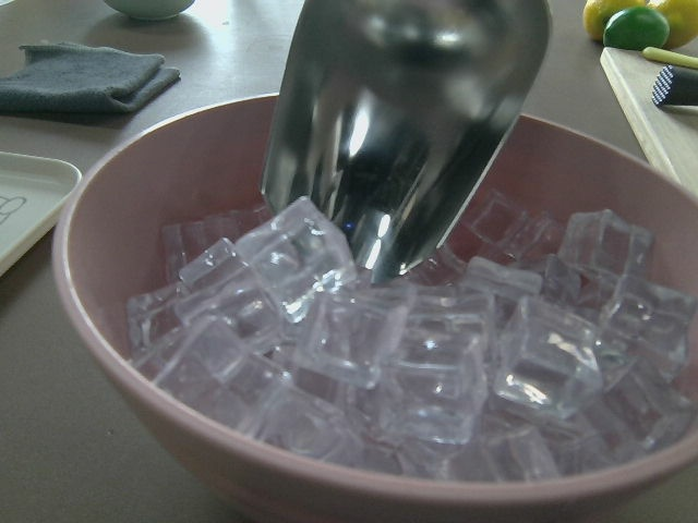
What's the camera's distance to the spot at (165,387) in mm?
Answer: 136 mm.
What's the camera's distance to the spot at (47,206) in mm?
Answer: 307 mm.
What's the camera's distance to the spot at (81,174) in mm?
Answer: 319 mm.
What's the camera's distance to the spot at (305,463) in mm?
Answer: 88 mm.
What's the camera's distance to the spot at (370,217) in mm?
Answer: 184 mm.
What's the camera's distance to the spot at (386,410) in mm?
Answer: 138 mm.
